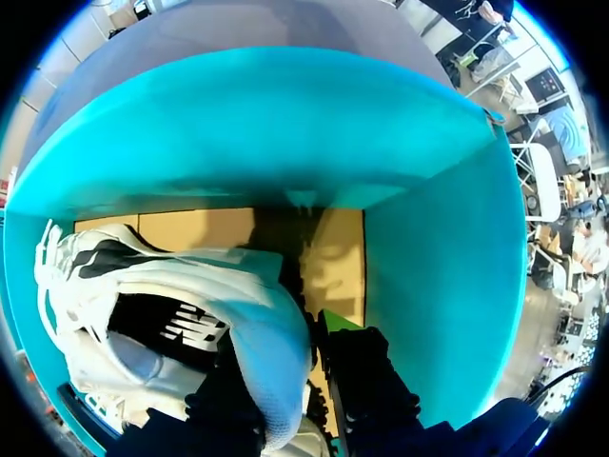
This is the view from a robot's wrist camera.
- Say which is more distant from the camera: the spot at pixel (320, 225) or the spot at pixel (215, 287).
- the spot at pixel (320, 225)
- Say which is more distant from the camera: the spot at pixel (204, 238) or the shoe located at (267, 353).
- the spot at pixel (204, 238)
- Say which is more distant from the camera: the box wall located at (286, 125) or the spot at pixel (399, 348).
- the spot at pixel (399, 348)
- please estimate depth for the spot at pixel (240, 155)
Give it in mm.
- 69 millimeters
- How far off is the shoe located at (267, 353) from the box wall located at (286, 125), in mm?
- 78 millimeters
